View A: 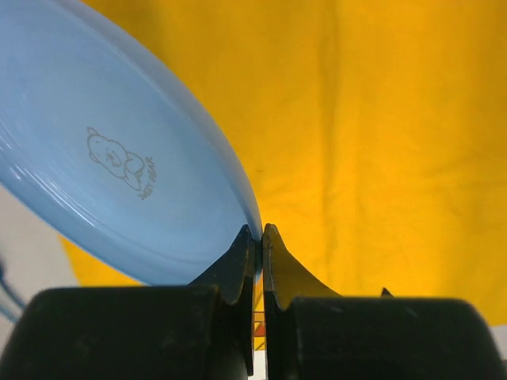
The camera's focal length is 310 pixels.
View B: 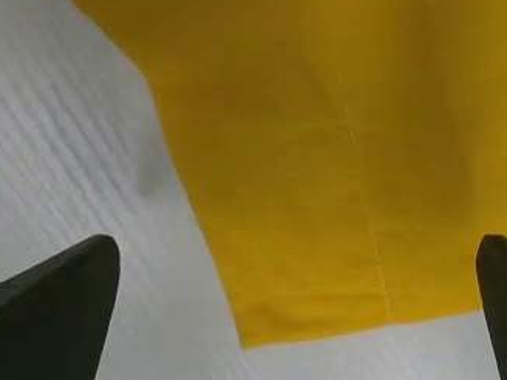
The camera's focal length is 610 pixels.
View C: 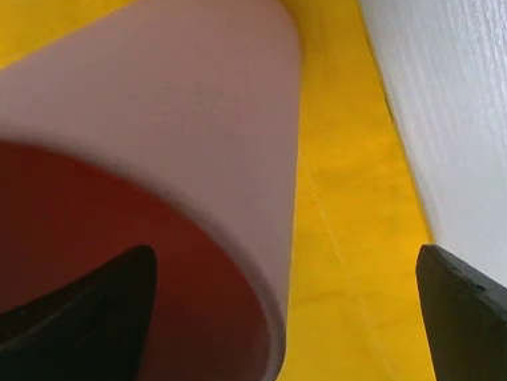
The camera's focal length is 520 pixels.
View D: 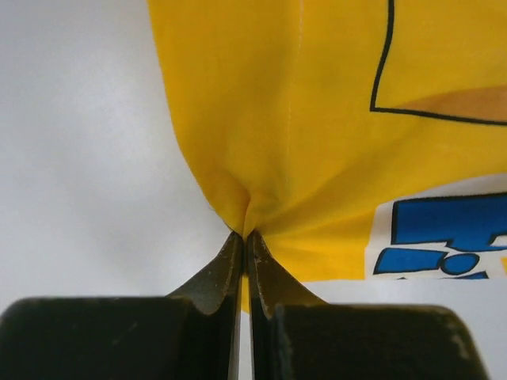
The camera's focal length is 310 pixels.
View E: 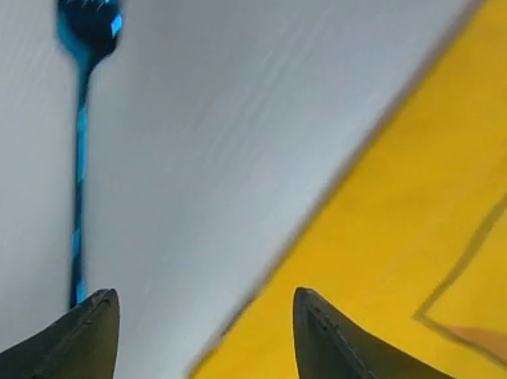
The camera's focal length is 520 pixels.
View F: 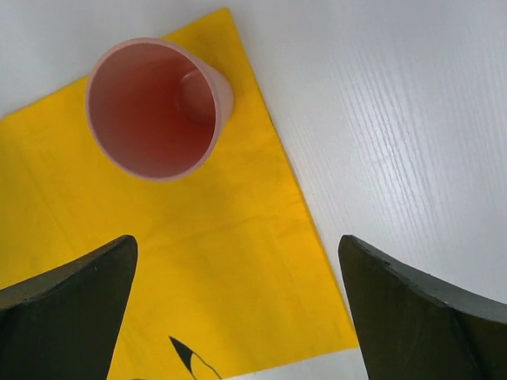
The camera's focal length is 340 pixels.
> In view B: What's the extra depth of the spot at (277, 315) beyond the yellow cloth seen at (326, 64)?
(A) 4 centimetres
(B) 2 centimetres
(A) 4 centimetres
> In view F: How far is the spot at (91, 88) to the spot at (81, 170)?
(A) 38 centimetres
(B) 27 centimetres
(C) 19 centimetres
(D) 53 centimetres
(C) 19 centimetres
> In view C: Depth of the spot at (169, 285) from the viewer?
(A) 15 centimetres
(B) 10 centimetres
(A) 15 centimetres
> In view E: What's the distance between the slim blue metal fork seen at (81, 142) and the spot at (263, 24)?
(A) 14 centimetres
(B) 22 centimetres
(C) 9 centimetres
(C) 9 centimetres
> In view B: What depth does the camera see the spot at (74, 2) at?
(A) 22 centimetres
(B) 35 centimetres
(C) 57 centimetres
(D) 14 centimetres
(D) 14 centimetres
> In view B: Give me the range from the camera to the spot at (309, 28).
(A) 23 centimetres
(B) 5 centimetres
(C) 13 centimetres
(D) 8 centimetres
(C) 13 centimetres
